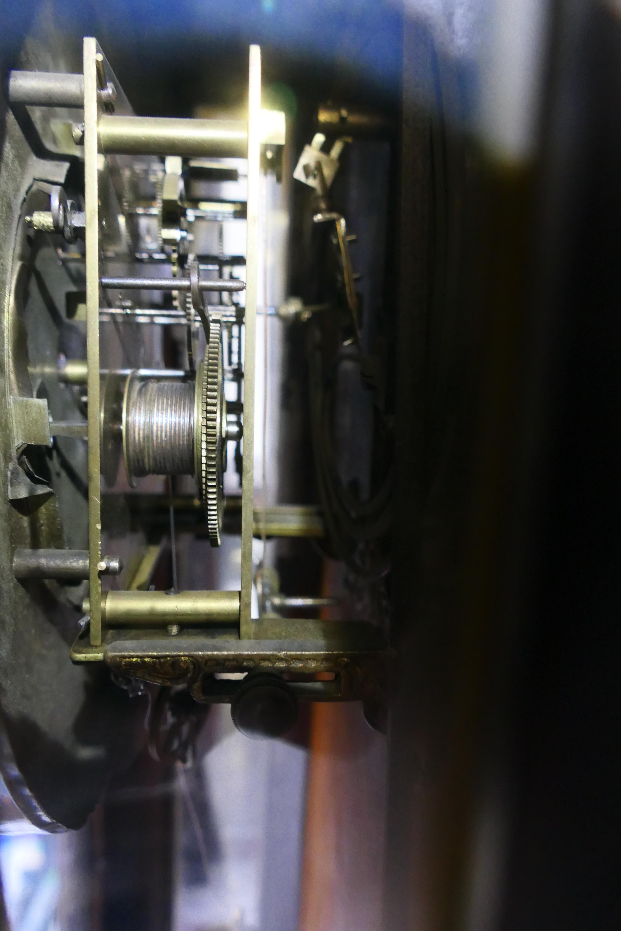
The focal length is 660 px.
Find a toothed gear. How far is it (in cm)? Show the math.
Position in the image: (211, 434)
Edge pixels: (211, 322), (213, 546)
Apparent span = sqrt((213 - 211)^2 + (546 - 322)^2) = 224 px
Physical span ≈ 4.9 cm
Distance = focal length * physical span / apparent span = 660 * 4.9 / 224 = 14.4 cm
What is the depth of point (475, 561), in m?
0.108
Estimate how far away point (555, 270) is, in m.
0.098
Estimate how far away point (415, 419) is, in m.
0.136
